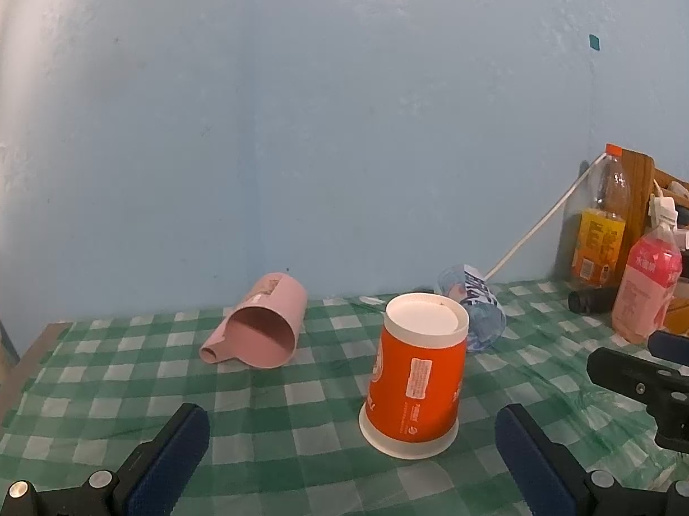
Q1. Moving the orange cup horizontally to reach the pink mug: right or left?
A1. left

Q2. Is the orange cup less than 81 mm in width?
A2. yes

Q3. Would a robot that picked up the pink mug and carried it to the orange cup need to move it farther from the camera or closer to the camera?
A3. closer

